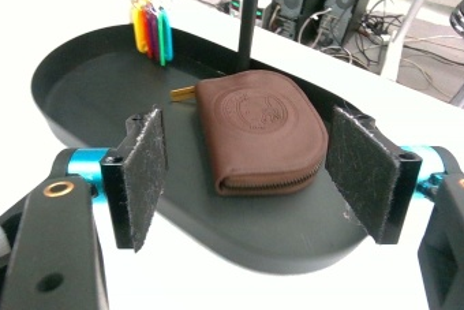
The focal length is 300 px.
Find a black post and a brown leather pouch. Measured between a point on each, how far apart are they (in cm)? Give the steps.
Black post: pixel (249, 12), depth ≈ 22.6 cm
Brown leather pouch: pixel (262, 124), depth ≈ 21.4 cm
Gap across the image ≈ 8.7 cm
Depth gap = 22.6 - 21.4 = 1.2 cm
Total distance = sqrt(gap across the image^2 + depth gap^2) = sqrt(8.7^2 + 1.2^2) = 8.8 cm
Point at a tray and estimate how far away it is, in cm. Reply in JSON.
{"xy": [287, 234], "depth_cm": 18.9}
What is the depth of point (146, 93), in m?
0.275
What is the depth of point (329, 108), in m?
0.246
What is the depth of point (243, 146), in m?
0.201
